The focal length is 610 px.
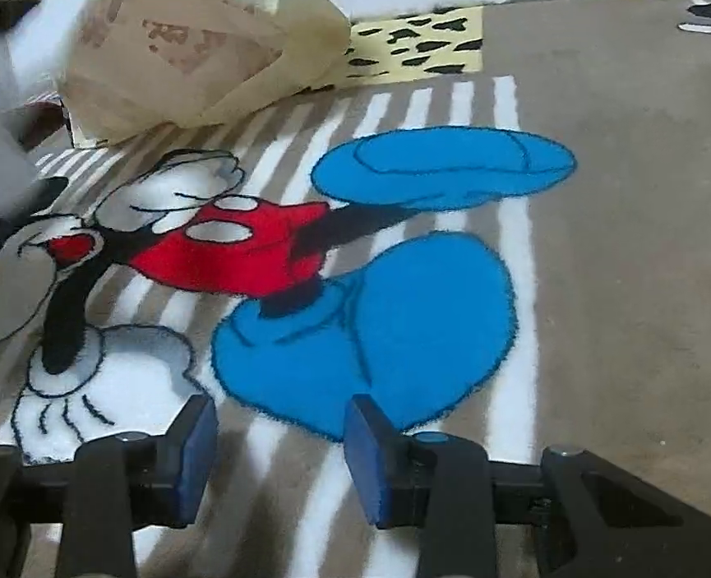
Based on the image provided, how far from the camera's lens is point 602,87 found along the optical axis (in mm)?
294

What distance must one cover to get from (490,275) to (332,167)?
11.8cm

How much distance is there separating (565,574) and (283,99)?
360mm

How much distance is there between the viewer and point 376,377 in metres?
0.17

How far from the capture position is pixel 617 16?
1.297ft

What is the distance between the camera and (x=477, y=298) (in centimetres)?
19.0

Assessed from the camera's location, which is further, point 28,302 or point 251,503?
point 28,302

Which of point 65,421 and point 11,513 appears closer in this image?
point 11,513

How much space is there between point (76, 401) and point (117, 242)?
0.10 m

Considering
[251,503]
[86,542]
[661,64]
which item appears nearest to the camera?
[86,542]

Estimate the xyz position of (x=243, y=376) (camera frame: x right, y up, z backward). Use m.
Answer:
(-0.034, -0.027, -0.186)

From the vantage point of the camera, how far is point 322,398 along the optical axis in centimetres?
17.2

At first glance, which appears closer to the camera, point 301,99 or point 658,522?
point 658,522

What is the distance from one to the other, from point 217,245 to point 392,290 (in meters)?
0.09

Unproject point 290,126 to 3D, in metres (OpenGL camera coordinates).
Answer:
(-0.036, 0.094, -0.343)

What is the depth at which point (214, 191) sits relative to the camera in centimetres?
29.4

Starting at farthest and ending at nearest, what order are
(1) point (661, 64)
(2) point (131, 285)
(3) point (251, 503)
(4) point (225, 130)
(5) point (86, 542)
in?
(4) point (225, 130), (1) point (661, 64), (2) point (131, 285), (3) point (251, 503), (5) point (86, 542)

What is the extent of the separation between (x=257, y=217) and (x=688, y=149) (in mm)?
190

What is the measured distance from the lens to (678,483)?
4.78 inches

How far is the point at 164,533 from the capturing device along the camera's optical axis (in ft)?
0.48

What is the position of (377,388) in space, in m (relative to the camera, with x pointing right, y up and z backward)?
(0.006, -0.028, -0.170)

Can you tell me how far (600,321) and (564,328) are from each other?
0.037 ft

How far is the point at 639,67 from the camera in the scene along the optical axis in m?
0.31
